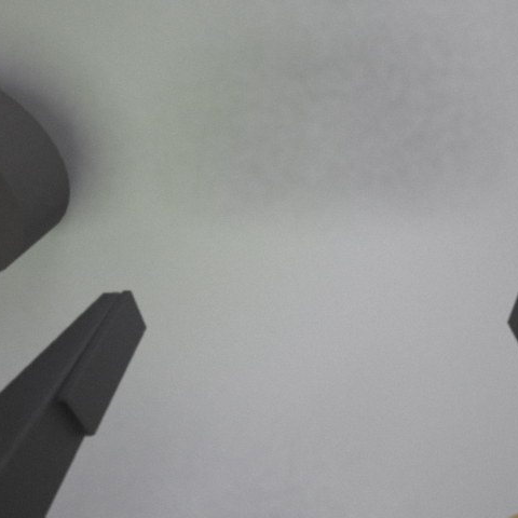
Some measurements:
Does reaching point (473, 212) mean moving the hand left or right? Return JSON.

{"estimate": "right"}

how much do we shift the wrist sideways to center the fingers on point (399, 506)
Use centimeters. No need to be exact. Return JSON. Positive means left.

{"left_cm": -5}

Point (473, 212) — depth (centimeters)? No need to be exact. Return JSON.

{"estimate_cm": 12}

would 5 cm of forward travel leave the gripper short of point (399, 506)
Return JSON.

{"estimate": false}

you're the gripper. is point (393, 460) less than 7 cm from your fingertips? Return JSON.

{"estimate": false}

